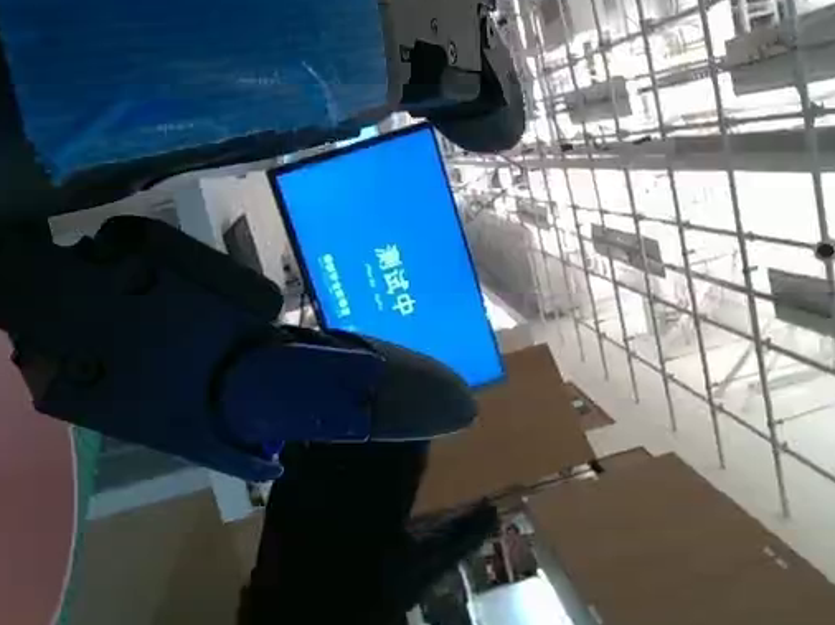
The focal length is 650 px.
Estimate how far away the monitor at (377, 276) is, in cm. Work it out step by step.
Real span ~ 36.7 cm
Endpoints: (311, 296), (468, 249)
Span in the image = sqrt((468 - 311)**2 + (296 - 249)**2) = 164 px
Distance = focal length * real span / span in the image = 650 * 36.7 / 164 = 145.5 cm
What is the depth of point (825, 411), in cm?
347.4
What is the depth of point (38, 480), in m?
0.337
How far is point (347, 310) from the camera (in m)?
1.443
